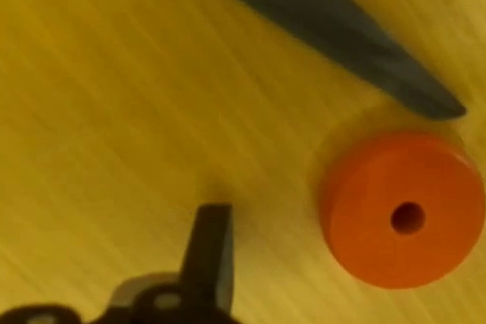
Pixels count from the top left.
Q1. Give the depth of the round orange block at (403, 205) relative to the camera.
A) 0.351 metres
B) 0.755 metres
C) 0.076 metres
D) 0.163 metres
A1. D)

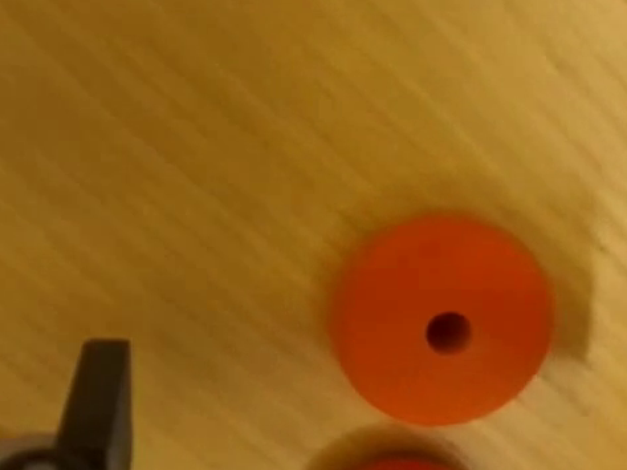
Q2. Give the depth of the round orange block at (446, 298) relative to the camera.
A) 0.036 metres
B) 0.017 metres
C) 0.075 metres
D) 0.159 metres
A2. D)

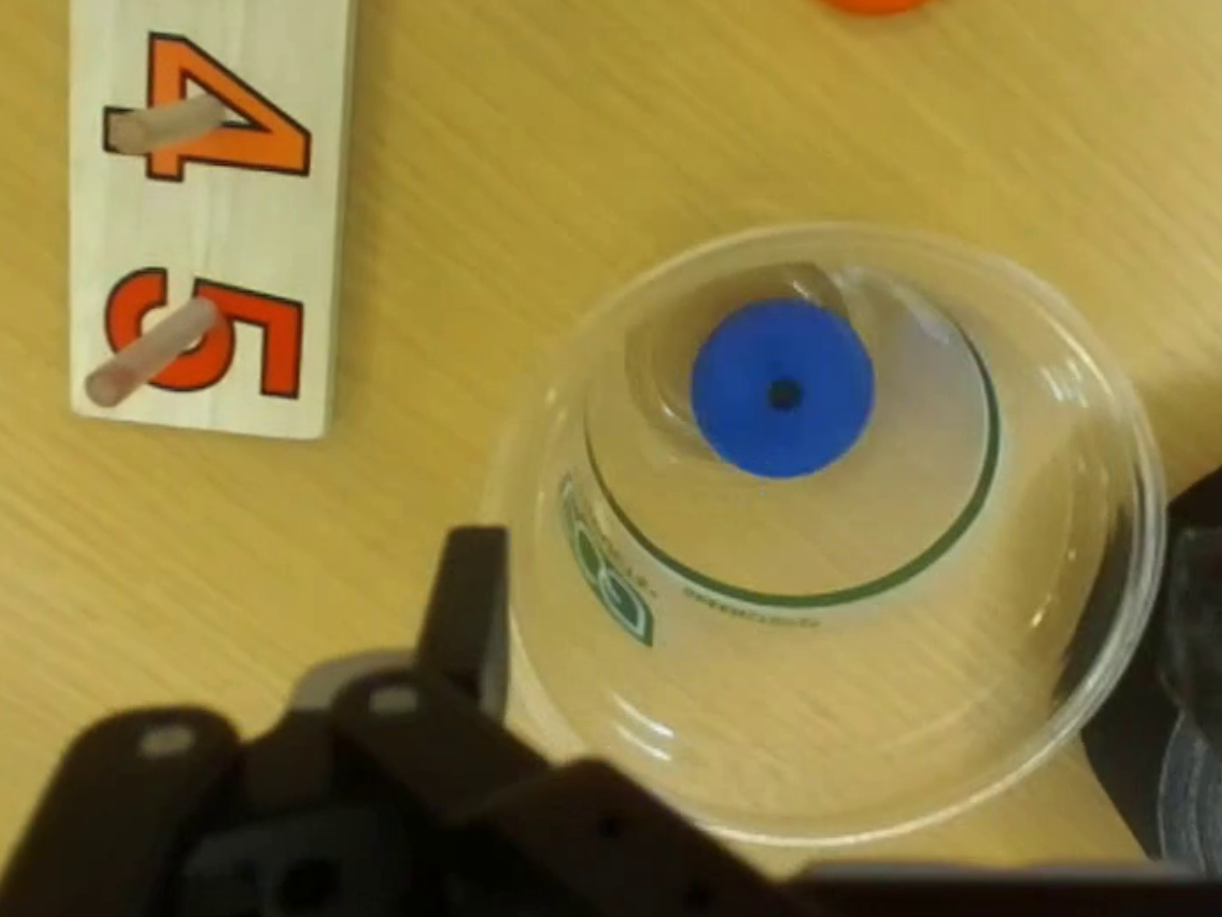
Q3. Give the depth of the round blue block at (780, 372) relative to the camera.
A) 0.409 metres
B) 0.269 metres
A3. B)

